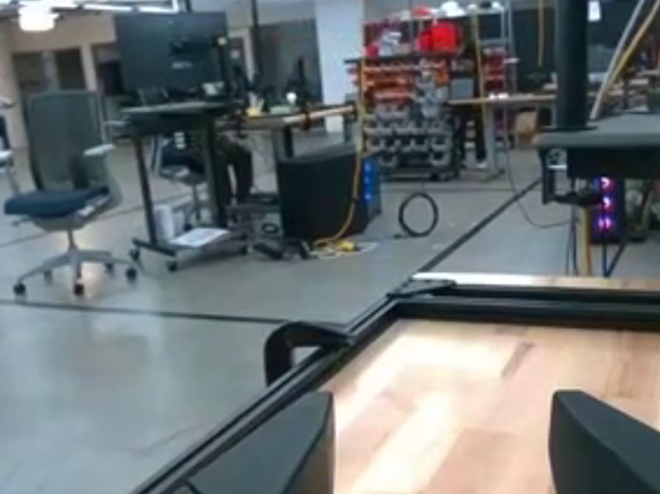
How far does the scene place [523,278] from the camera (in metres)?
0.852

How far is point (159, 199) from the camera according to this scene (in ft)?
17.240

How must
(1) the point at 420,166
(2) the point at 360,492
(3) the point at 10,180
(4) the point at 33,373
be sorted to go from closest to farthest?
(2) the point at 360,492, (4) the point at 33,373, (1) the point at 420,166, (3) the point at 10,180

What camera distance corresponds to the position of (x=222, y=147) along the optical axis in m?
4.622

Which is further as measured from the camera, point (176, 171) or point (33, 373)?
point (176, 171)

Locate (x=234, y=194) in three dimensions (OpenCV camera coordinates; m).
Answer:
(-0.611, -0.334, 4.981)

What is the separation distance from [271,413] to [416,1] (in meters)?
5.372

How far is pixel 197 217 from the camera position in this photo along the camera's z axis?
5.077 meters

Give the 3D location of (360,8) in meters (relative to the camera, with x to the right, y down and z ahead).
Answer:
(0.230, -1.739, 5.605)

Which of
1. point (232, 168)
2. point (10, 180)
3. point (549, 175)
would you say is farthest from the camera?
point (10, 180)

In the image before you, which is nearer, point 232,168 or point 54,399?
point 54,399

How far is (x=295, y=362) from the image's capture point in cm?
69.3

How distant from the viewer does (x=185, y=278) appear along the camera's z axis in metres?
4.426

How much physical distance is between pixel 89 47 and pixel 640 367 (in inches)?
233.52

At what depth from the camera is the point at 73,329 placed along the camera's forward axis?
12.281ft

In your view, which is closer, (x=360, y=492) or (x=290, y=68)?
(x=360, y=492)

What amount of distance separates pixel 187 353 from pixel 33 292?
1.679 meters

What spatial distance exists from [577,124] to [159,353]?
2.516 meters

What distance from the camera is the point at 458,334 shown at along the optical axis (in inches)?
28.97

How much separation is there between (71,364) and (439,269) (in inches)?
76.05

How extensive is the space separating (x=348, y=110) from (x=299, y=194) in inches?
36.56

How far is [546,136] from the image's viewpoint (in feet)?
3.662

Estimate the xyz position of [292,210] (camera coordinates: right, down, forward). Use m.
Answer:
(-0.224, -0.219, 4.737)
